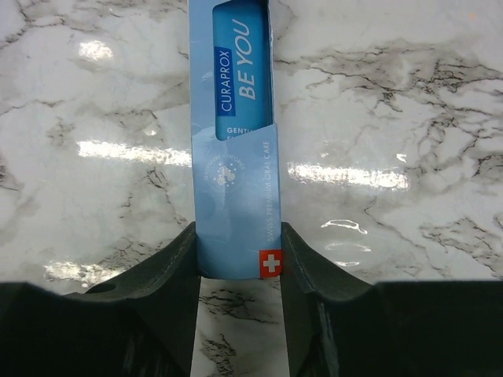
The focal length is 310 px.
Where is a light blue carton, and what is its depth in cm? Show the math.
Location: (234, 168)
Opposite edges: (192, 140), (277, 137)
Size in the image = sqrt((277 - 192)**2 + (140 - 137)**2) = 85 px
Real size ~ 3.6 cm
Depth = focal length * real size / size in the image = 310 * 3.6 / 85 = 13.1 cm
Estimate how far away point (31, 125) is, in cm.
17.3
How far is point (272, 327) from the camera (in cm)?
16.3
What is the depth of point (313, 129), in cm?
17.1
